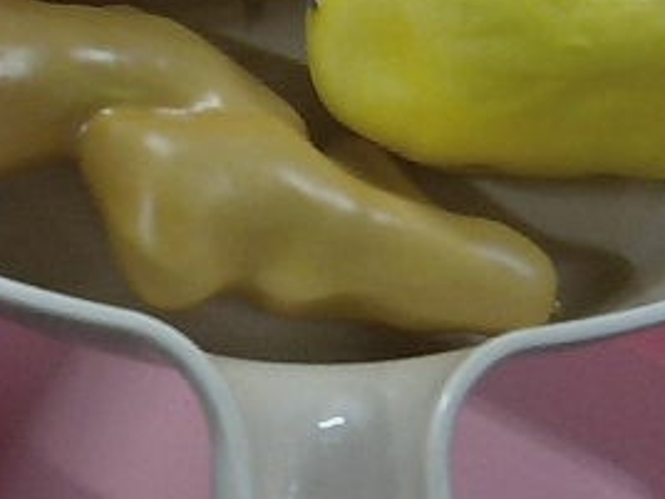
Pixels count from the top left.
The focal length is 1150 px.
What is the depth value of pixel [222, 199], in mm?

Approximately 176 mm

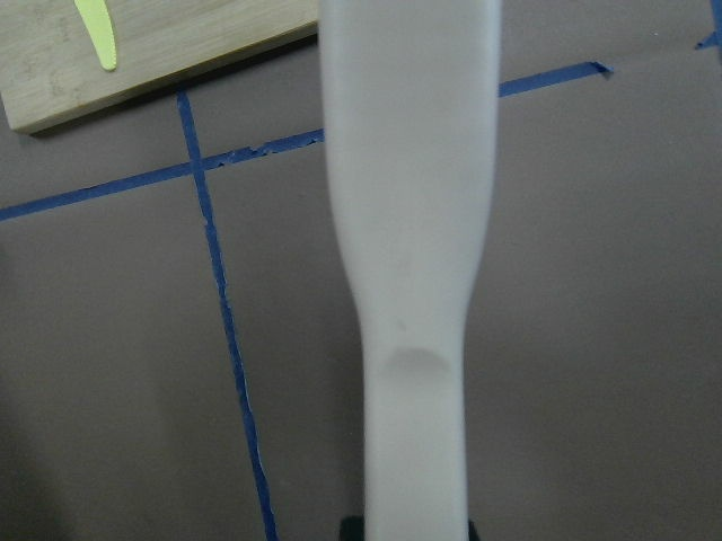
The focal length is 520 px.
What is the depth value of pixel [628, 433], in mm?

Approximately 381 mm

